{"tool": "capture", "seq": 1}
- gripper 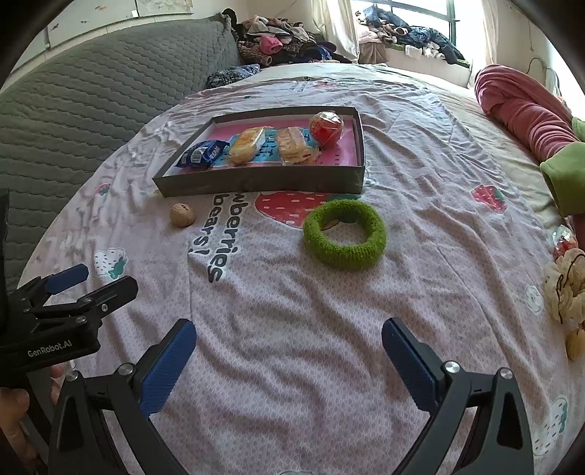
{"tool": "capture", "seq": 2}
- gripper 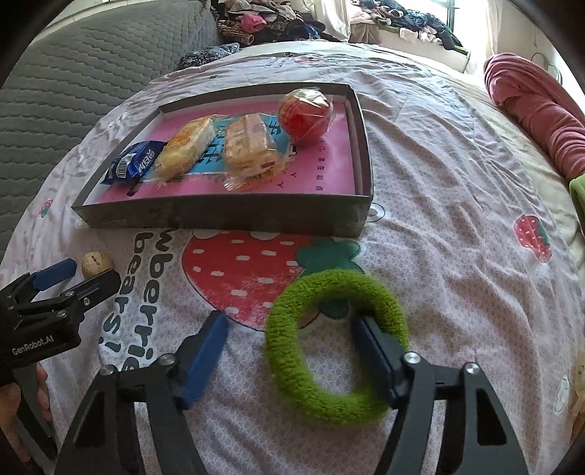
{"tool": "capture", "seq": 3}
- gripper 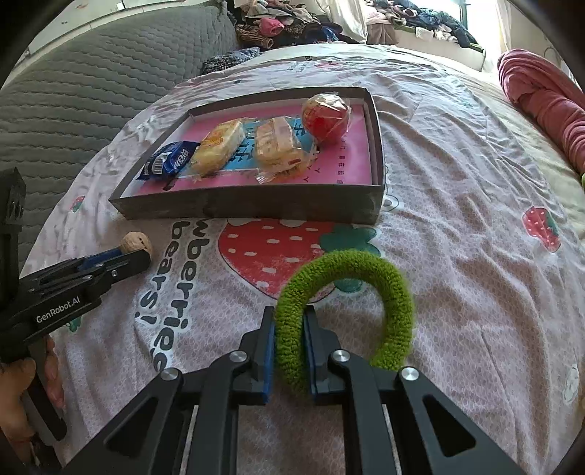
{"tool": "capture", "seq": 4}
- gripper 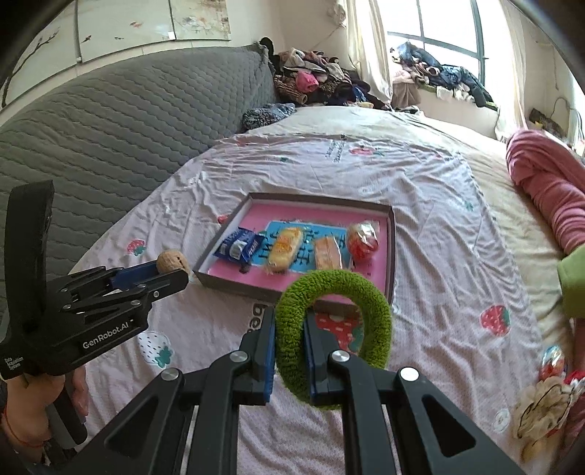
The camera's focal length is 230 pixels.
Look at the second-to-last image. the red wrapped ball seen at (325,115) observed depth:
18cm
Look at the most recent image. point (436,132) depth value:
85cm
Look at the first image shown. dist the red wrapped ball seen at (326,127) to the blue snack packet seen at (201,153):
20cm
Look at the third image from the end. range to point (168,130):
26cm
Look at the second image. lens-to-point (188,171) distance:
20cm
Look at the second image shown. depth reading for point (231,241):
15cm
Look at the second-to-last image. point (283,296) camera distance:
11cm
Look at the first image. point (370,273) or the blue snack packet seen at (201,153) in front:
point (370,273)
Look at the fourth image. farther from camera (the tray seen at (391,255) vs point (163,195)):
point (163,195)
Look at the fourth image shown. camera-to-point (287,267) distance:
35cm
